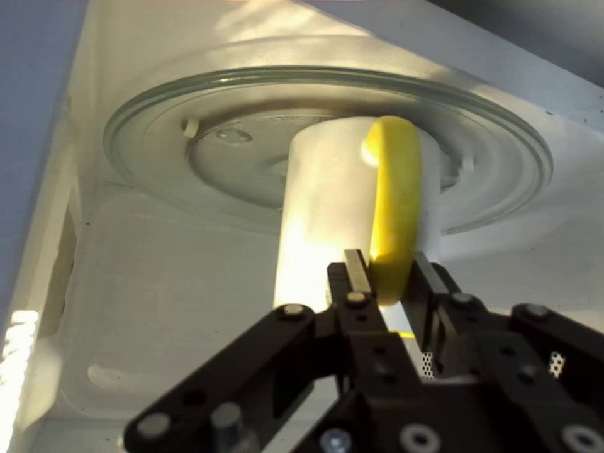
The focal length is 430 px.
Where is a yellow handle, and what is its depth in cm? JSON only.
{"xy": [393, 137], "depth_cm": 16.2}
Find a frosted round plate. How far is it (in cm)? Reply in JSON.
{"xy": [200, 134], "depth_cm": 24.3}
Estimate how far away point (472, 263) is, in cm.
35.9
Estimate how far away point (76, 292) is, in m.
0.352
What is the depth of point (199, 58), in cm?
17.9
